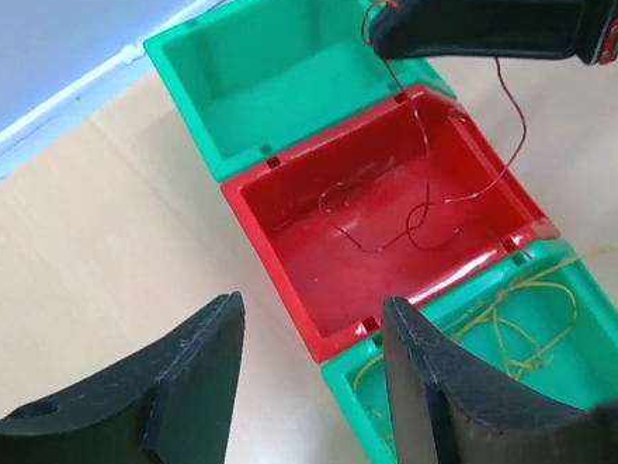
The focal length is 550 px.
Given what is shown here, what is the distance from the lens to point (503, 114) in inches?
16.49

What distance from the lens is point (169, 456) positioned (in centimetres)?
8.4

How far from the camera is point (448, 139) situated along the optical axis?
0.388 metres

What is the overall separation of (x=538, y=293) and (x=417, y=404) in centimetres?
30.0

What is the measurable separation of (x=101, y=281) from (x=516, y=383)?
0.350 meters

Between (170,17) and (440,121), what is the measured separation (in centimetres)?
25.5

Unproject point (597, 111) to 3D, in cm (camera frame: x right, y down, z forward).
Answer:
(22.3, -9.3, 41.5)

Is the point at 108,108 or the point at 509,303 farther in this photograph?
the point at 108,108

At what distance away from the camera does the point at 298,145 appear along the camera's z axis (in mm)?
332

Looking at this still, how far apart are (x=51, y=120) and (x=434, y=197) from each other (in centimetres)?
30.6

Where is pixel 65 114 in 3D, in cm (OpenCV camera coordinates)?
(-19.4, -9.3, 44.8)

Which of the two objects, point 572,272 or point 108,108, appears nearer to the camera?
point 572,272

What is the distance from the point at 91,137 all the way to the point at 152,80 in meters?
0.066

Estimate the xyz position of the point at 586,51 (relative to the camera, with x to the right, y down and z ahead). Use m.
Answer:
(0.110, -0.072, 0.213)

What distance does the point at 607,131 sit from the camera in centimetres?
40.8

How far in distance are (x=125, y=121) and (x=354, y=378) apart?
10.93 inches

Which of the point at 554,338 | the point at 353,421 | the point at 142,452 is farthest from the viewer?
the point at 554,338

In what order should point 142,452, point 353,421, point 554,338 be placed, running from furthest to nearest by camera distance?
point 554,338 > point 353,421 > point 142,452

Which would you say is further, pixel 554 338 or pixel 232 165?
pixel 554 338

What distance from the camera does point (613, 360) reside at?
1.035 ft

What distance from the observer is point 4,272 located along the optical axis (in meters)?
0.395

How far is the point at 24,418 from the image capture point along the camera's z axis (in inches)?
2.73

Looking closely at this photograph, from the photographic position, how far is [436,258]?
375 millimetres
